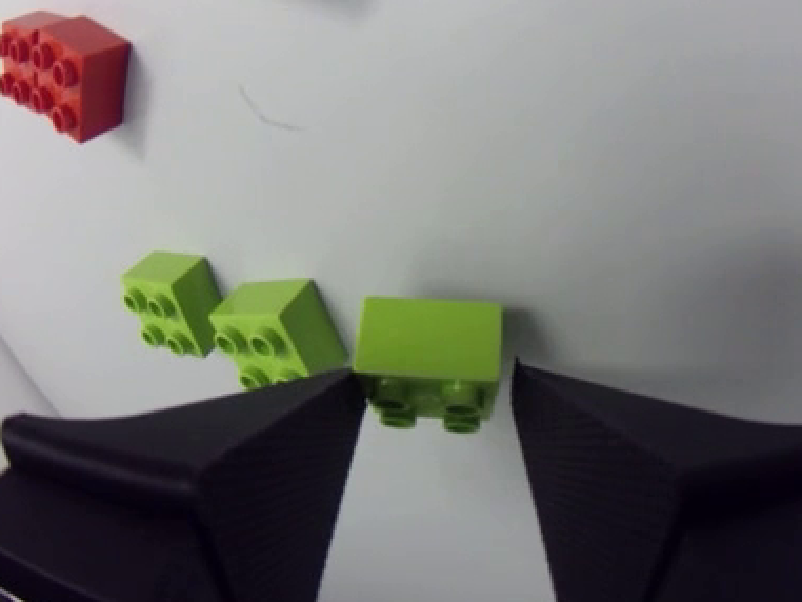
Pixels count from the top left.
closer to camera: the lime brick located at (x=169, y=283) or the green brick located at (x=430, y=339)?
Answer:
green brick
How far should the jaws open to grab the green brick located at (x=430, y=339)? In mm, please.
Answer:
31
